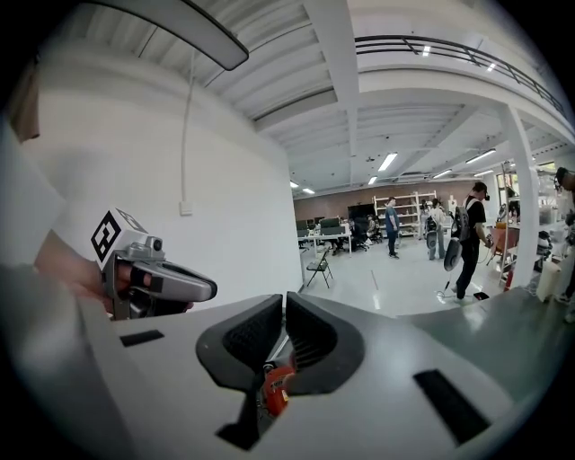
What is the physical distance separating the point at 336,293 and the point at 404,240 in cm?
483.3

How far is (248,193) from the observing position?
144.5cm

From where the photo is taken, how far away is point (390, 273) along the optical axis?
254.8 centimetres

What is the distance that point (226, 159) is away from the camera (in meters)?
1.18

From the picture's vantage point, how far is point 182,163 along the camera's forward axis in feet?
2.59

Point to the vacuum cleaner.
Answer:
(278,388)

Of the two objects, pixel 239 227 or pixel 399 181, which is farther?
pixel 399 181

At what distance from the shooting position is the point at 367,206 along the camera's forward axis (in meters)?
4.78

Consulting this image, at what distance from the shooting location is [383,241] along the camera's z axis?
5.20m

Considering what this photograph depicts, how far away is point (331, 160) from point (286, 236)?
2475mm

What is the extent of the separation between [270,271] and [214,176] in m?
1.28

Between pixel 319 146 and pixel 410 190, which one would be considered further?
pixel 410 190

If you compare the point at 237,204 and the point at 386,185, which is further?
the point at 386,185

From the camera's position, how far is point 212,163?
1032 millimetres

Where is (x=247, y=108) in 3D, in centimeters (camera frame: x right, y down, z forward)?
(-48.7, -149.0, 132.4)

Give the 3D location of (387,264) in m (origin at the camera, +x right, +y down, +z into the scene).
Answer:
(2.637, 0.954, 3.009)

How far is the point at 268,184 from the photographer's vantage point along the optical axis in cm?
182.8

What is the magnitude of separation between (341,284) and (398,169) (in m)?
4.58
